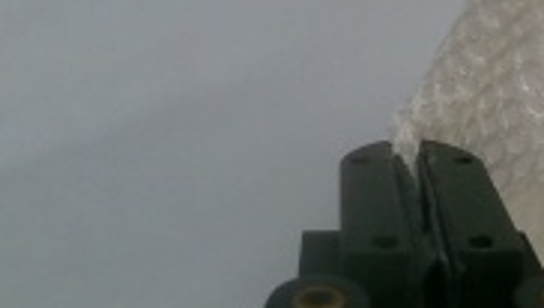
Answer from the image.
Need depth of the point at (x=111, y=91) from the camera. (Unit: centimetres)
about 18.7 cm

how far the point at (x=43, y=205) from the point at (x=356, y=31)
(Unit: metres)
about 0.108 m

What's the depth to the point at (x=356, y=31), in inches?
about 8.3 in

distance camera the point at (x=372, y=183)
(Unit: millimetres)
about 95 mm

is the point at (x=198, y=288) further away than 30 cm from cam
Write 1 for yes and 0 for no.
0

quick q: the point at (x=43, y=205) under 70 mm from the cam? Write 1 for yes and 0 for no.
0

